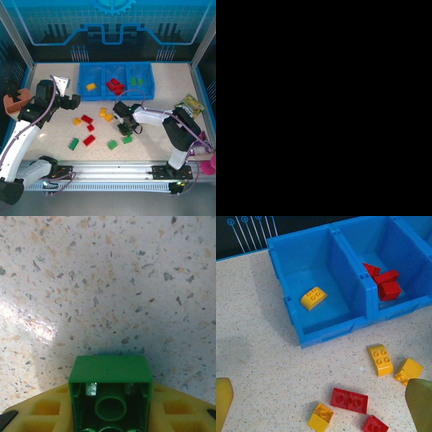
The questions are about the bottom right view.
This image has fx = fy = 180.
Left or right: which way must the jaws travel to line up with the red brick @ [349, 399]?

right

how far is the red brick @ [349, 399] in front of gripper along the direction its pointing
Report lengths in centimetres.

15.3

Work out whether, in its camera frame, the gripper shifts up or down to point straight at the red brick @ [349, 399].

down

